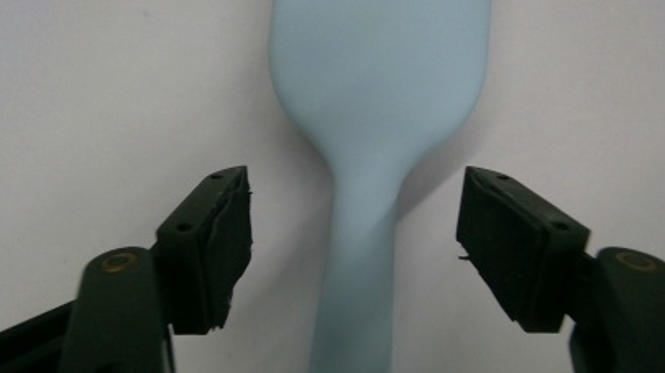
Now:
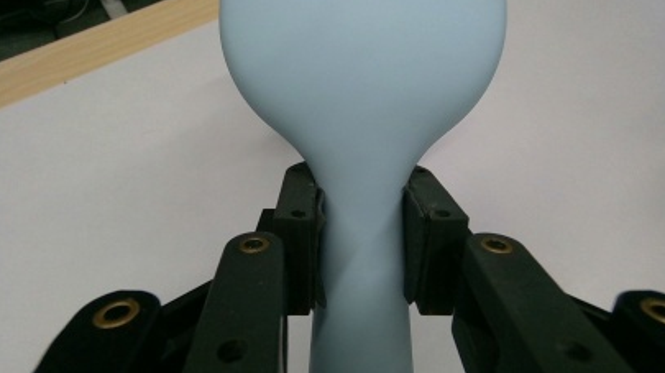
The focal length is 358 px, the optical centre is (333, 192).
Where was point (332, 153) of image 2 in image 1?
moved
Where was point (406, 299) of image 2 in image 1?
on the gripper
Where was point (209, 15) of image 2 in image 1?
out of view
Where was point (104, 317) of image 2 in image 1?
on the gripper
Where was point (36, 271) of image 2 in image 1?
out of view
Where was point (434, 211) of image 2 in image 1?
on the gripper
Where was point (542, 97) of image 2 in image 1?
out of view
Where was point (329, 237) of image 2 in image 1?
moved
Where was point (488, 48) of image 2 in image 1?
moved
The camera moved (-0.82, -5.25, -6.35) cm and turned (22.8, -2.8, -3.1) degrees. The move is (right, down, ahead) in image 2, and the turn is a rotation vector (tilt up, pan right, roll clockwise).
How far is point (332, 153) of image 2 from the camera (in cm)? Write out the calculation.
Same point in image 1: it moved, so can't triangulate
Estimated depth ≈ 8.1 cm
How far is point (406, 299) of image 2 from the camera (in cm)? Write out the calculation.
Same point in image 1: it moves with the camera, so can't triangulate
Estimated depth ≈ 8.8 cm
